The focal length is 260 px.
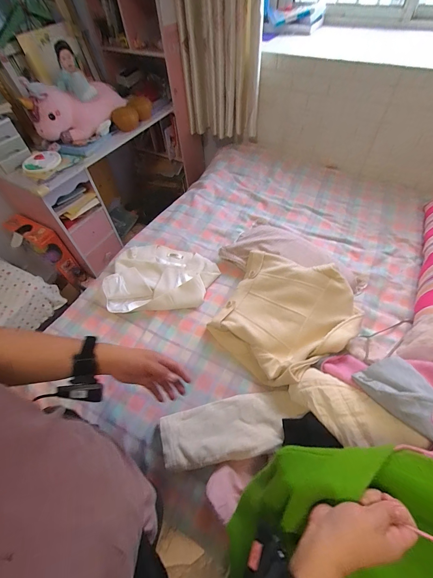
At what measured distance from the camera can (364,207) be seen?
1.32m

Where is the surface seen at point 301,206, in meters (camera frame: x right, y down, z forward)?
(0.440, -0.426, 1.351)

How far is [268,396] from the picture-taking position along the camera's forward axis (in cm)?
83.2

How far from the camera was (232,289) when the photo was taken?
1.05 metres

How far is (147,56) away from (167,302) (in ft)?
4.83

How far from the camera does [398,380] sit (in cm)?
60.7

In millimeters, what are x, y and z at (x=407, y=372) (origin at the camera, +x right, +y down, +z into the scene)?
(451, 197, 617)

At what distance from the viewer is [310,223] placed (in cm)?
127.6

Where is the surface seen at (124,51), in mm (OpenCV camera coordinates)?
(-527, -1363, 1505)

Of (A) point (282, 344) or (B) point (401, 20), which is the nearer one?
(A) point (282, 344)

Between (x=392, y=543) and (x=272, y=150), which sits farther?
(x=272, y=150)

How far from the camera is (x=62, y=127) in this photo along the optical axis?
1272 mm

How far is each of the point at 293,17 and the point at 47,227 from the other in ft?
6.14

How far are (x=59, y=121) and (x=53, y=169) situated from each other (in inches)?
10.85

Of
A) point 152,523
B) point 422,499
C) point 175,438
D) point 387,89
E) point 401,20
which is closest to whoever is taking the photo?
point 422,499

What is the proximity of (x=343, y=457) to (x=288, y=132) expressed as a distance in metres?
1.69

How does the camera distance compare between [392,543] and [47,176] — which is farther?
[47,176]

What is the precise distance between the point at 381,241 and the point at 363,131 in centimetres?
68.0

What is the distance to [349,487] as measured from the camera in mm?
336

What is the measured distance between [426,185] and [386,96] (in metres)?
0.49

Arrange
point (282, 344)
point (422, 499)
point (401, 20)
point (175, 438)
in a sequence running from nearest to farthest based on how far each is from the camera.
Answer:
point (422, 499) → point (175, 438) → point (282, 344) → point (401, 20)

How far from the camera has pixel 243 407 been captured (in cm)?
79.8

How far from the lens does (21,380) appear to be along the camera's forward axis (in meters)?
0.40
